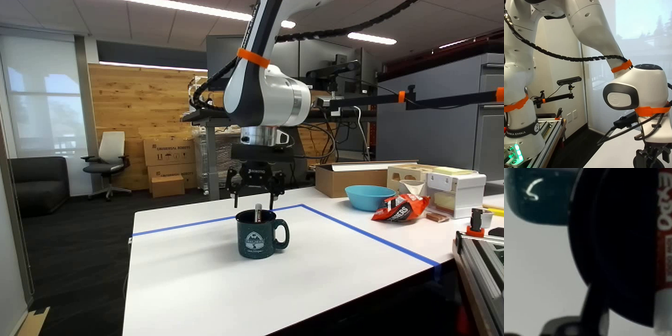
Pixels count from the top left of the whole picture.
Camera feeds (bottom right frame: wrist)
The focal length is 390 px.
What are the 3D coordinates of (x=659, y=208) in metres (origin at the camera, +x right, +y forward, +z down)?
(0.032, 0.172, -0.020)

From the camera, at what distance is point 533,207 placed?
0.180m

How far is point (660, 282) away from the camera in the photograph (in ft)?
0.523

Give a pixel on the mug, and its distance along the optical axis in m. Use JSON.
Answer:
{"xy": [536, 186], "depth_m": 0.174}

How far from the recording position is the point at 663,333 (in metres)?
0.156

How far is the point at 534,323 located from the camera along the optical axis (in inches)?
11.09

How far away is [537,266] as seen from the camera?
26.1 centimetres

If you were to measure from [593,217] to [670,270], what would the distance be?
0.039m

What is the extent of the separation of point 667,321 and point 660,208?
0.051m

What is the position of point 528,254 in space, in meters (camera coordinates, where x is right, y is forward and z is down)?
(-0.038, 0.257, 0.002)

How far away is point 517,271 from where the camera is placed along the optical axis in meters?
0.263

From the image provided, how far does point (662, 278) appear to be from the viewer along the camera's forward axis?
159 millimetres

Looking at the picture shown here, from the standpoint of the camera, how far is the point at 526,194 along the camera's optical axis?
0.177 metres

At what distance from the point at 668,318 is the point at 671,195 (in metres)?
0.055
